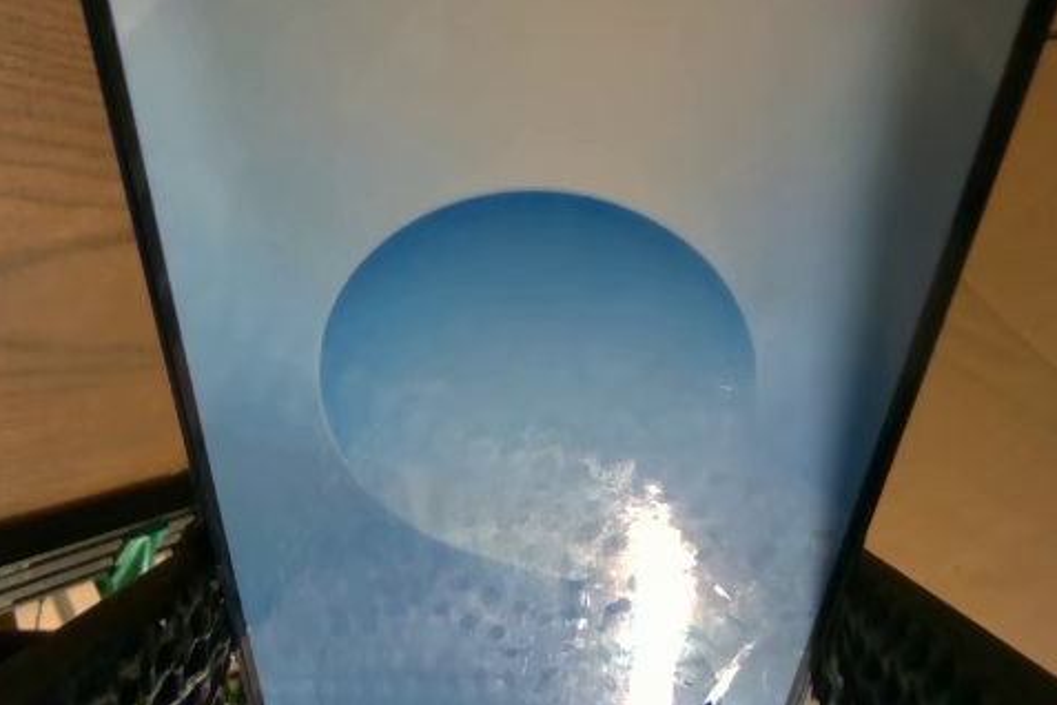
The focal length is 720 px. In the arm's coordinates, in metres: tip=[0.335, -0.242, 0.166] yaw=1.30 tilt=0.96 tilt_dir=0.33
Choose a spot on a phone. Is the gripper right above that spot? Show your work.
Phone: pixel (561, 171)
Going straight down, the gripper lands at: (523, 582)
Offset right in the picture ≈ 0.024 m
Offset up in the picture ≈ 0.045 m
Picture right, in the arm's axes = (cos(yaw), sin(yaw)) = (cos(1.30), sin(1.30)) = (0.267, 0.964)
Picture up, in the arm's axes = (-sin(yaw), cos(yaw)) = (-0.964, 0.267)
Move = offset right × picture right + offset up × picture up = 0.024 × (0.267, 0.964) + 0.045 × (-0.964, 0.267) = (-0.037, 0.035) m
Goal = tip + move = (0.335, -0.242) + (-0.037, 0.035) = (0.298, -0.207) m
Distance to move = √((-0.037)² + 0.035²) = 0.051 m
Lined up (within 0.02 m)? 0.051 ≥ 0.02, so no
